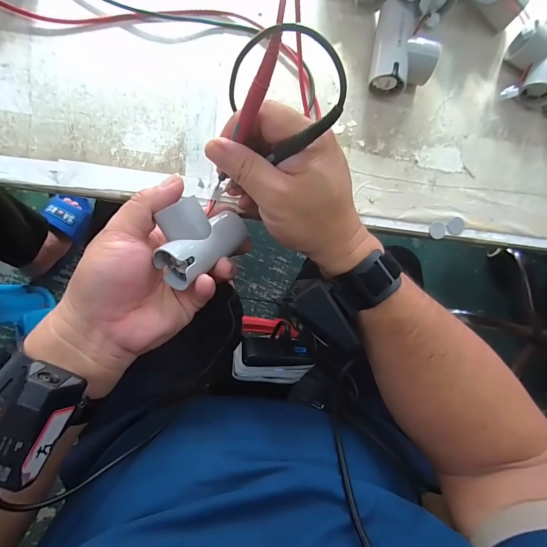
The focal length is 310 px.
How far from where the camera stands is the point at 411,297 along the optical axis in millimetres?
240

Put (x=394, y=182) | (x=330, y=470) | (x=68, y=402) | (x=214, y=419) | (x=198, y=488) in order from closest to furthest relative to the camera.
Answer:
(x=68, y=402)
(x=198, y=488)
(x=330, y=470)
(x=214, y=419)
(x=394, y=182)

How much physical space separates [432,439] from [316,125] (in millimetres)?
256

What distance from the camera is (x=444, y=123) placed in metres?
0.327

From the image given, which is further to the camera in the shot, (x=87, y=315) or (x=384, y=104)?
(x=384, y=104)

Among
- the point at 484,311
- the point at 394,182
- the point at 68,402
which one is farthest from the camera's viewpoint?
the point at 484,311

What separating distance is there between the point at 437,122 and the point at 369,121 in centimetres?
7.5

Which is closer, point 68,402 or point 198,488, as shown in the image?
point 68,402

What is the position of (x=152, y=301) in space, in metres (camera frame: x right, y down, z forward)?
(-0.091, 0.022, 0.237)

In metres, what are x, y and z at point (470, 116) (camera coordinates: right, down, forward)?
(0.208, -0.165, 0.333)

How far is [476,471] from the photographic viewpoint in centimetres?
22.7

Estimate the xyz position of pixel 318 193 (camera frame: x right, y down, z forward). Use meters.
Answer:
(0.030, -0.053, 0.211)

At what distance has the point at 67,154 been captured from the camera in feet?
0.894

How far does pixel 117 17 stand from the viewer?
285 millimetres

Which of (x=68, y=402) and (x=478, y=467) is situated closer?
(x=68, y=402)

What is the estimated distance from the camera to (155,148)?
0.930 ft

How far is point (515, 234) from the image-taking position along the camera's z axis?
0.336 m

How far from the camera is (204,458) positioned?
227 mm

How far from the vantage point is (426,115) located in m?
0.325

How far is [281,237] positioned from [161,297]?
0.104 m

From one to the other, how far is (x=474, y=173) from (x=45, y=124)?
0.406 metres

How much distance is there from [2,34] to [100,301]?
24.7 centimetres

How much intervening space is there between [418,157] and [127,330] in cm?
31.2
